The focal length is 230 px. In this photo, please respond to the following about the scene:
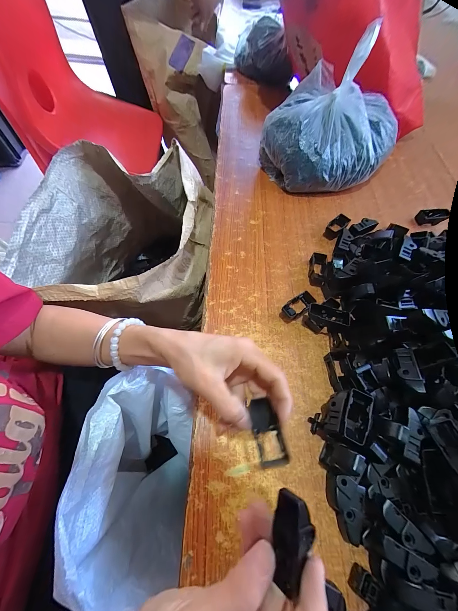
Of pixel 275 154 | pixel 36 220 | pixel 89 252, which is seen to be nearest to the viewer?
pixel 36 220

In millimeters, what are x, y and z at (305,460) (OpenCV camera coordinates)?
(82, 166, 243)

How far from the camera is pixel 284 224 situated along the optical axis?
39.7cm

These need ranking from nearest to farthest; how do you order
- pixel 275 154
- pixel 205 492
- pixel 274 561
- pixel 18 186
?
pixel 274 561 < pixel 205 492 < pixel 275 154 < pixel 18 186

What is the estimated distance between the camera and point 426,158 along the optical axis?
489 mm

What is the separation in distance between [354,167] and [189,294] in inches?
14.19

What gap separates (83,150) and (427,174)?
671 mm

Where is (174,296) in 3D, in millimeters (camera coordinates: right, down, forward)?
(-91, -14, 379)

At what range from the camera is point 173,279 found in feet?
1.24

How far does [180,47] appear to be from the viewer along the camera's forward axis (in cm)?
67.1

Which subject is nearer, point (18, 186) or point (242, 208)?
point (242, 208)

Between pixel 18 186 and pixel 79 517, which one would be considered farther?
pixel 18 186

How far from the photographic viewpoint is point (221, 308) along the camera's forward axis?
0.32 m

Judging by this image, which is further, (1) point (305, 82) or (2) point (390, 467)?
(1) point (305, 82)

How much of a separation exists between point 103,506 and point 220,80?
3.243ft

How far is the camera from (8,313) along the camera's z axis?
8.91 inches

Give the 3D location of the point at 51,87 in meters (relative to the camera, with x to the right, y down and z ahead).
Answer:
(-0.597, -0.733, 0.775)

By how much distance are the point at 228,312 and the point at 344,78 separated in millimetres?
432

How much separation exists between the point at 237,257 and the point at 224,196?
0.13m

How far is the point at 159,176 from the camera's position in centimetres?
42.3

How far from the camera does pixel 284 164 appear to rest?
39.9 cm

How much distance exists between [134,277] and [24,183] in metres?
1.58

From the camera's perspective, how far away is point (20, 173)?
1270mm
